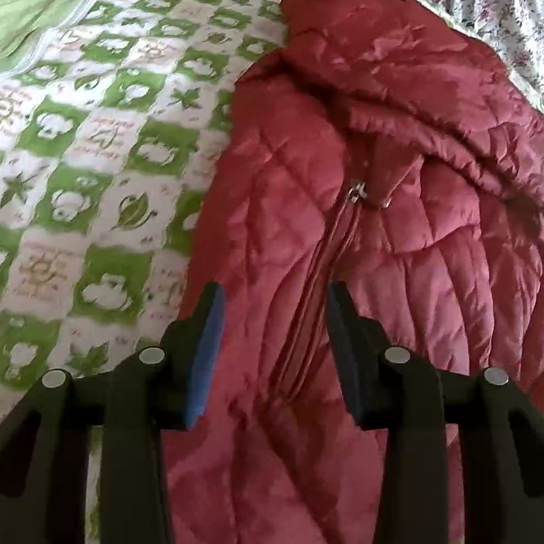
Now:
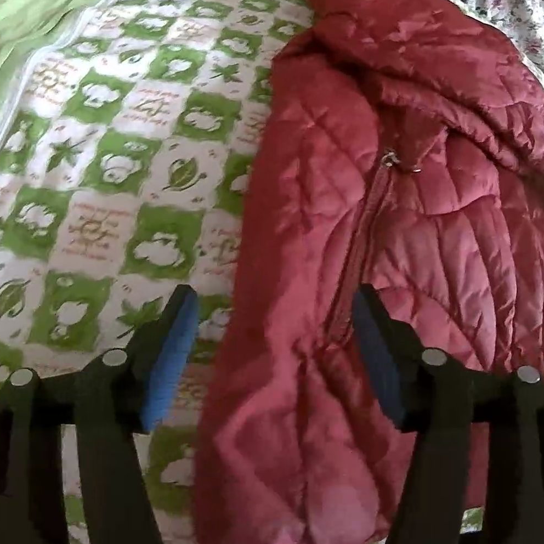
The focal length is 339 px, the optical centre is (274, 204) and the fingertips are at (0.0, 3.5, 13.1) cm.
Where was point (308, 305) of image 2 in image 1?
[250, 362]
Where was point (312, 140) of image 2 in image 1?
[267, 177]
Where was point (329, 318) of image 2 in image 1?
[276, 371]
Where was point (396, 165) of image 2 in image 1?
[363, 199]
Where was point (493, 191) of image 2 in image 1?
[472, 220]
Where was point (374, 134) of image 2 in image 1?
[339, 165]
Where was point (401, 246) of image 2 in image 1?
[363, 289]
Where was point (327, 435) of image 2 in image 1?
[267, 493]
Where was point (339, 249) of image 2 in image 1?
[291, 297]
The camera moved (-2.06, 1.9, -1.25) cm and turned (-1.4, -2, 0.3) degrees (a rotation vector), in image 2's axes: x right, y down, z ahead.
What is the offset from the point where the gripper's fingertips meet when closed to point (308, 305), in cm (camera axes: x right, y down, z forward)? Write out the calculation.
Same point in image 1: (250, 362)
Lens distortion: too large to triangulate
Estimated depth ≈ 14.8 cm
Right of the camera ≈ 1.5 cm
Down from the camera ≈ 4.6 cm
From the fingertips = (right, down, depth) − fingertips = (1.5, 4.6, 14.8) − (0.0, 3.5, 13.1) = (1.5, 1.1, 1.7) cm
Would closing now pinch that exact spot? maybe
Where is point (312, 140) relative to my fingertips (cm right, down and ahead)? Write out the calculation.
Same point in image 1: (267, 177)
Lens distortion: small
Corrected for the turn = (267, 177) rotated by (1.4, 2, -0.3) degrees = (279, 169)
Disparity in x = 279 − 312 = -33 px
Pixels from centre = 279 − 274 = 5 px
Depth = (focal length × move right − pixels from centre × move ahead) ÷ disparity = (339 × (-2.06) − 5 × (-1.25)) ÷ (-33) = (-698.34 − (-6.25)) ÷ (-33) = -692.09 ÷ (-33) = 21.0 cm
Right of the camera = (x − centre x) × depth ÷ focal length = (312 − 274) × 21.0 ÷ 339 = 2.4 cm
Down from the camera = (y − centre y) × depth ÷ focal length = (140 − 204) × 21.0 ÷ 339 = -4.0 cm
From the fingertips = (right, down, depth) − fingertips = (2.4, -4.0, 21.0) − (0.0, 3.5, 13.1) = (2.4, -7.5, 7.9) cm
Would closing now pinch that exact spot? no
